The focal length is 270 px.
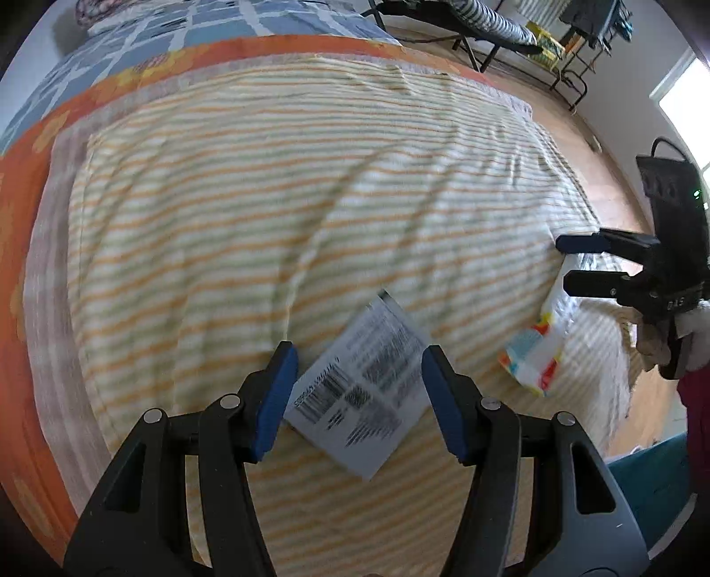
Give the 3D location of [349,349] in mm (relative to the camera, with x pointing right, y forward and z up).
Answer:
(-3, 125, -32)

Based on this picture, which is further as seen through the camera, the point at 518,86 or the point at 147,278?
the point at 518,86

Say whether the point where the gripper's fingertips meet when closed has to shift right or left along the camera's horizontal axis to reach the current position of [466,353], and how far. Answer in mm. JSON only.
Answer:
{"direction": "right", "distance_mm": 63}

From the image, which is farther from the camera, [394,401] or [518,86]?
[518,86]

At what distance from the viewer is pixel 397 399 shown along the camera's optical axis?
0.408ft

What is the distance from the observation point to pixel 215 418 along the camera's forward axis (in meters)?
0.065

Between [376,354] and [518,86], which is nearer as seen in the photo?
[376,354]

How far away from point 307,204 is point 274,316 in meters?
0.064

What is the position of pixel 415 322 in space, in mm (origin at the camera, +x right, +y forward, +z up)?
(31, 140, -22)

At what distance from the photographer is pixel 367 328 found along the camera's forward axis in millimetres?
131

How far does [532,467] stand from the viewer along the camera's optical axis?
129 mm

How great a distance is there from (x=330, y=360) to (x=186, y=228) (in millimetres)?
100

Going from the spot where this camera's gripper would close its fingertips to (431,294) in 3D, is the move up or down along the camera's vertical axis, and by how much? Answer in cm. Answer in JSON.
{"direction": "up", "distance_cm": 2.7}

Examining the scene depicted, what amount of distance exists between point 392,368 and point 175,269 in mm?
118

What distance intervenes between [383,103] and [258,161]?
0.425ft

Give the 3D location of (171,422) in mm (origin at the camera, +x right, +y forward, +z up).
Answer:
(-59, 64, -45)

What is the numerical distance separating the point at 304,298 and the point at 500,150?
0.829ft

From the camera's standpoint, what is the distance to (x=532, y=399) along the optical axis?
14.5cm

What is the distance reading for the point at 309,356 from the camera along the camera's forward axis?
0.120 metres

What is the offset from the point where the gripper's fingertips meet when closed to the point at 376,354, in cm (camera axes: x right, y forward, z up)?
(1.0, -0.2, -0.1)

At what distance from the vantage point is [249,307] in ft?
0.392

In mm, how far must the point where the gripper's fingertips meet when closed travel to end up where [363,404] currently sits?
26

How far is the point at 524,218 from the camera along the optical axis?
204mm

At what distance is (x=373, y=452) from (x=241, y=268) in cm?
11.0

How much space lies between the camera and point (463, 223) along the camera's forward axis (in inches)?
6.91

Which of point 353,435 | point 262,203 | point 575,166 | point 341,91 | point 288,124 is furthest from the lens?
point 575,166

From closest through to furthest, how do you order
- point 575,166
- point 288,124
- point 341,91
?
point 288,124 < point 341,91 < point 575,166
